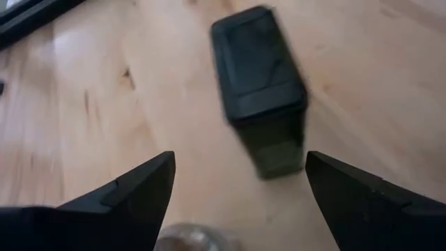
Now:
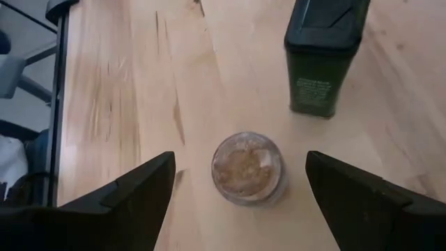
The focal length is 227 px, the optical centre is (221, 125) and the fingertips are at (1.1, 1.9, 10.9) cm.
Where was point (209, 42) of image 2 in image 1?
[142, 114]
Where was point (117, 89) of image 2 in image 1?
[41, 186]
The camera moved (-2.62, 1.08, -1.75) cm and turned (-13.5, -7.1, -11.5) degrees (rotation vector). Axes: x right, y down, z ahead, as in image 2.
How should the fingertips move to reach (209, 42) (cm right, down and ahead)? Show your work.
Match in image 1: (142, 114)
Lens distortion: small
Corrected for the turn = (142, 114) rotated by (13.5, 7.1, 11.5) degrees = (179, 47)
Shift in x = 179 − 209 = -30 px
Pixels from centre = 179 − 221 = -42 px
Depth = (focal length × move right − pixels from centre × move ahead) ÷ shift = (227 × (-2.62) − (-42) × (-1.75)) ÷ (-30) = (-594.74 − 73.5) ÷ (-30) = -668.24 ÷ (-30) = 22.3 cm
Right of the camera = (x − centre x) × depth ÷ focal length = (209 − 221) × 22.3 ÷ 227 = -1.2 cm
Down from the camera = (y − centre y) × depth ÷ focal length = (42 − 125) × 22.3 ÷ 227 = -8.2 cm
From the fingertips = (right, down, depth) − fingertips = (-1.2, -8.2, 22.3) − (1.1, 1.9, 10.9) = (-2.3, -10.1, 11.4) cm
Would closing now pinch that exact spot? no
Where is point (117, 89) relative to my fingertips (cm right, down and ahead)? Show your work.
Match in image 1: (41, 186)
Lens distortion: small
Corrected for the turn = (41, 186) rotated by (13.5, 7.1, 11.5) degrees = (83, 98)
Shift in x = 83 − 117 = -34 px
Pixels from centre = 83 − 221 = -138 px
Depth = (focal length × move right − pixels from centre × move ahead) ÷ shift = (227 × (-2.62) − (-138) × (-1.75)) ÷ (-34) = (-594.74 − 241.5) ÷ (-34) = -836.24 ÷ (-34) = 24.6 cm
Right of the camera = (x − centre x) × depth ÷ focal length = (117 − 221) × 24.6 ÷ 227 = -11.3 cm
Down from the camera = (y − centre y) × depth ÷ focal length = (89 − 125) × 24.6 ÷ 227 = -3.9 cm
From the fingertips = (right, down, depth) − fingertips = (-11.3, -3.9, 24.6) − (1.1, 1.9, 10.9) = (-12.4, -5.8, 13.7) cm
Would closing now pinch that exact spot? no
